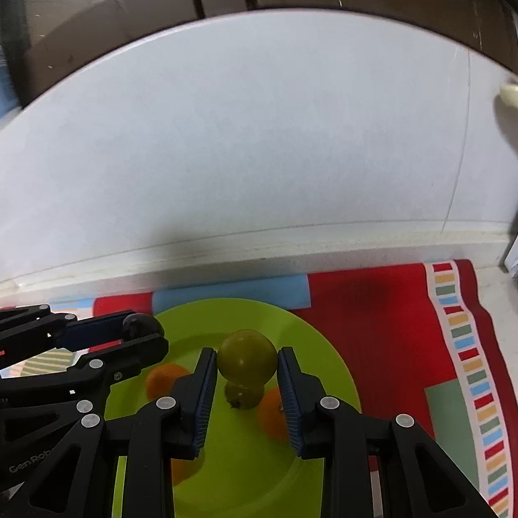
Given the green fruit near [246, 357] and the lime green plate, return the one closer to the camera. The green fruit
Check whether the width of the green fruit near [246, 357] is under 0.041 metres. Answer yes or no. Yes
